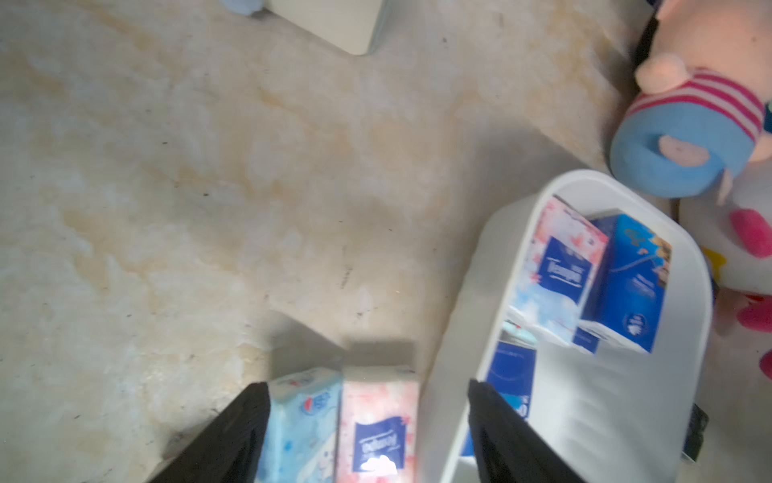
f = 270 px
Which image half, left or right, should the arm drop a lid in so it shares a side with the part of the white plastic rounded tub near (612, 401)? right
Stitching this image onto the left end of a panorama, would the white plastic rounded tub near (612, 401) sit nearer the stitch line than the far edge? yes
